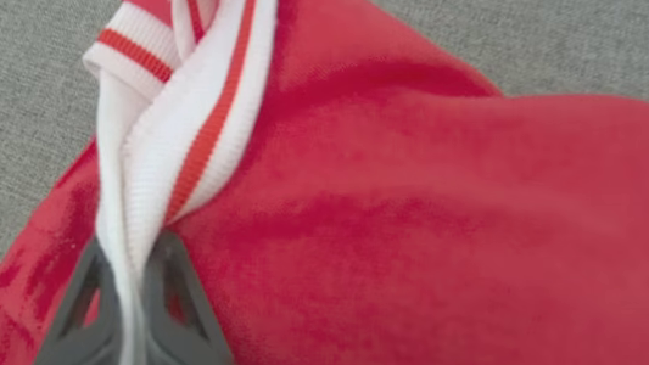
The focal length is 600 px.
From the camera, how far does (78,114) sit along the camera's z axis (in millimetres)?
159

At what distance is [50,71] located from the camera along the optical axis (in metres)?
0.164

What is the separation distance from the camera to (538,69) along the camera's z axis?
6.50 inches

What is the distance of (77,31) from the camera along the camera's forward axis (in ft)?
0.556

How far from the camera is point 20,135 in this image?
0.157 m

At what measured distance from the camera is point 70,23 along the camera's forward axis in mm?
170

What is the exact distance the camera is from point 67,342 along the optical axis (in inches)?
2.80

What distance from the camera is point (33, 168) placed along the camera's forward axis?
15.3 centimetres

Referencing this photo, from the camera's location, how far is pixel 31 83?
163 millimetres
